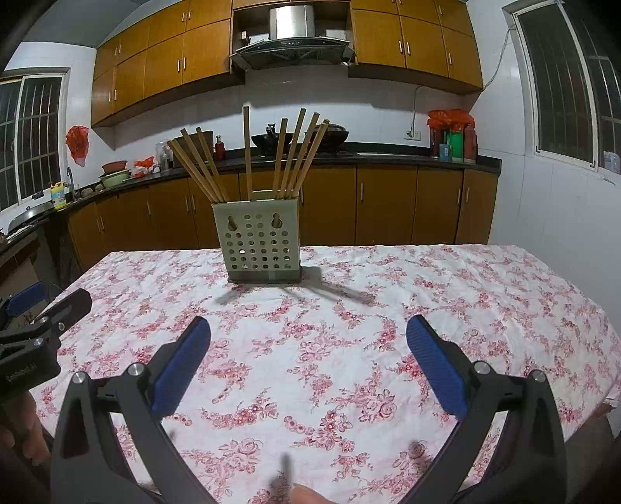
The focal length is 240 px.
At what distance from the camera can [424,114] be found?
1.692 m

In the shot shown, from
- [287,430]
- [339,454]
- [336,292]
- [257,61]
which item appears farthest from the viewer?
[257,61]

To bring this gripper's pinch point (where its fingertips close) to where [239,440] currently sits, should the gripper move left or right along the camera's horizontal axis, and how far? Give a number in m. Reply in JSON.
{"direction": "left", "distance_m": 0.063}

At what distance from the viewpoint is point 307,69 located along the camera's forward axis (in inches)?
62.31

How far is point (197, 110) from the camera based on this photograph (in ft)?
5.660

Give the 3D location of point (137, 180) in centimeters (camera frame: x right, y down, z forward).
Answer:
(-140.4, -59.6, 152.6)

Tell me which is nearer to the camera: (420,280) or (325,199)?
(420,280)

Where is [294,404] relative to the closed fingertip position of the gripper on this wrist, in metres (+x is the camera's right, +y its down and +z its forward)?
(-0.015, 0.110, 0.067)

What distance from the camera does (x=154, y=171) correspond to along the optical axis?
1854 millimetres

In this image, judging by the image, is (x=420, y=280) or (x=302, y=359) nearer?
(x=302, y=359)

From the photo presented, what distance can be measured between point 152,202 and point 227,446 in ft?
6.076

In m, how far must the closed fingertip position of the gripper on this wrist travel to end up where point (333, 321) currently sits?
0.188

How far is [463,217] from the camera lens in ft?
4.946

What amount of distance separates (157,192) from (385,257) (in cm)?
169.5

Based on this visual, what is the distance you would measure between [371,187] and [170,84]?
176.6 cm

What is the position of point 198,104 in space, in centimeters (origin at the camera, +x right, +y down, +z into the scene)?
(-101.3, -136.3, 169.9)

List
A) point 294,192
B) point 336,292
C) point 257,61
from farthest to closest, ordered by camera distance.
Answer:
point 257,61 → point 336,292 → point 294,192

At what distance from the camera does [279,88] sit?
1661 millimetres

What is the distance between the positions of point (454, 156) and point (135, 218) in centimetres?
270.6

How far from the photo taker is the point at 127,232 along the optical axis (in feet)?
5.315

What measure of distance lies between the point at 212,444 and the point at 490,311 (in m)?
0.402

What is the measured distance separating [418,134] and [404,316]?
6.717 ft

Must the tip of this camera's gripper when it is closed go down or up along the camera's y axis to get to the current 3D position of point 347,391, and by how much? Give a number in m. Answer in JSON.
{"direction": "down", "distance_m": 0.102}

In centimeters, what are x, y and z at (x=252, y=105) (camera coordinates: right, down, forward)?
(-48.0, -126.3, 172.5)

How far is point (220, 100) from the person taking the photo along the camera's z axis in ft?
5.573

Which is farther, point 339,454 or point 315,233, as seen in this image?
point 315,233

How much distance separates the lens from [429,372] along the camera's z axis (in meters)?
0.085
